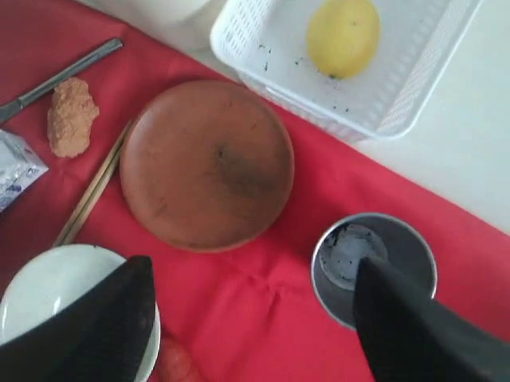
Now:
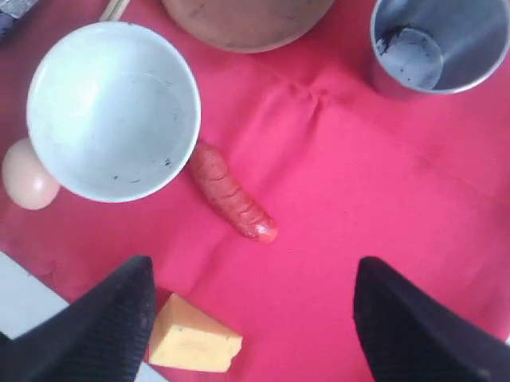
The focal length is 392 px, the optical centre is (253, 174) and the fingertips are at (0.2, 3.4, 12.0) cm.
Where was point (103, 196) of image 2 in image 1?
out of view
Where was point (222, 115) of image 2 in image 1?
[184, 310]
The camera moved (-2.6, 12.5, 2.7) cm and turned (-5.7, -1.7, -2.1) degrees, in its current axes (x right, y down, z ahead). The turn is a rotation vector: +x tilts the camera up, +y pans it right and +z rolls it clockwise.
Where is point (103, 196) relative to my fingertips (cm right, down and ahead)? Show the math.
Same point in image 1: out of view, so can't triangulate
Depth by eye ~ 28.0 cm
Right of the camera = (x - centre x) * depth / focal length = (103 - 253) * 28.0 / 392 = -10.7 cm
Down from the camera = (y - centre y) * depth / focal length = (196 - 174) * 28.0 / 392 = 1.6 cm
Offset = (right, down, depth) - fingertips = (-10.7, 1.6, 28.0) - (0.2, 3.4, 12.0) = (-10.9, -1.8, 16.0) cm
If I closed now, would that point be between the fingertips? no
